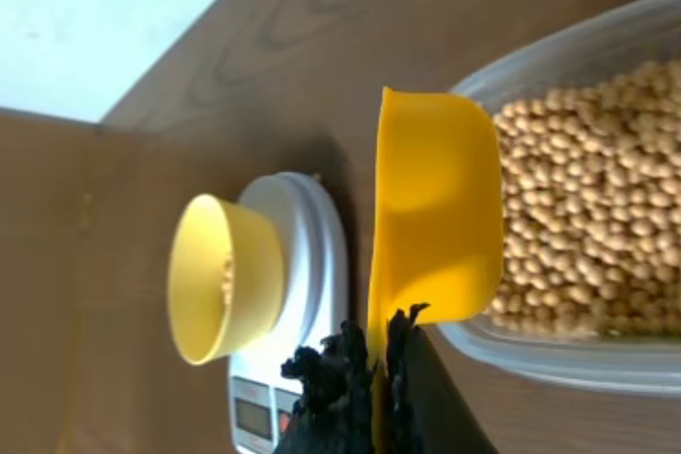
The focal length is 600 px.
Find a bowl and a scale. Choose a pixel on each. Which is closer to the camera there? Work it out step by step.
Bowl: at (244, 266), depth ~ 38.7 cm
Scale: at (284, 196), depth ~ 43.0 cm
Compare the depths: 38.7 < 43.0
Closer: bowl
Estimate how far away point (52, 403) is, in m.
1.025
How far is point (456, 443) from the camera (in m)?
0.062
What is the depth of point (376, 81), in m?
0.426
